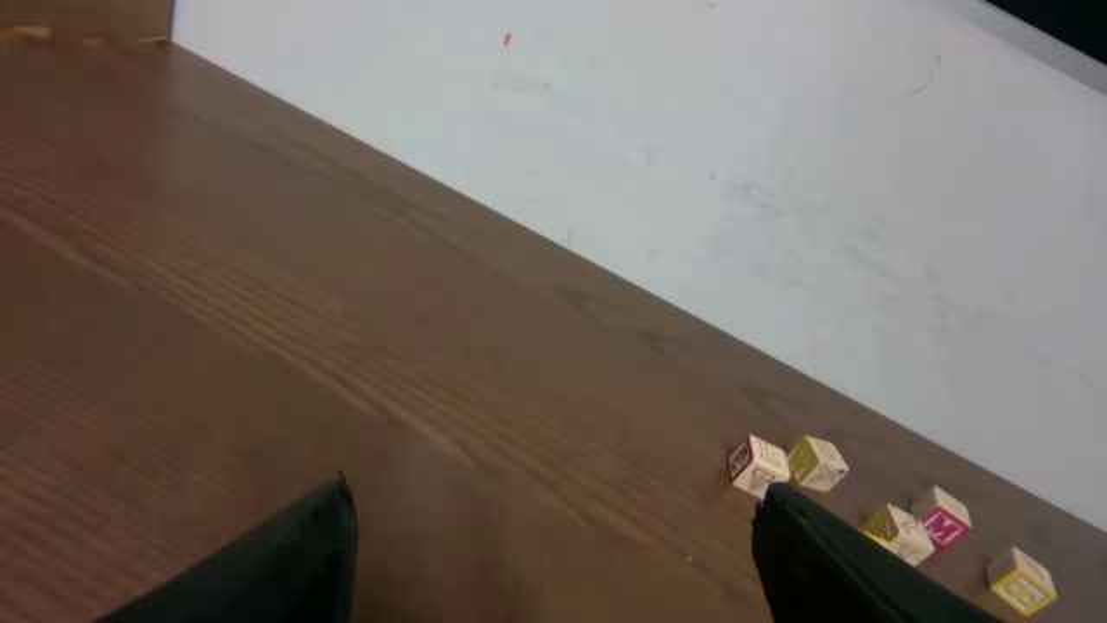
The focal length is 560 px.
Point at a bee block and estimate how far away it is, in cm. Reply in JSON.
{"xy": [758, 461], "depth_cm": 39.5}
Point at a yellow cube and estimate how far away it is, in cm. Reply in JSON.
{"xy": [1021, 580], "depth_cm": 43.1}
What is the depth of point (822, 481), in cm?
44.3
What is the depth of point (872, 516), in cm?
43.0
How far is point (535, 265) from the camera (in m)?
0.559
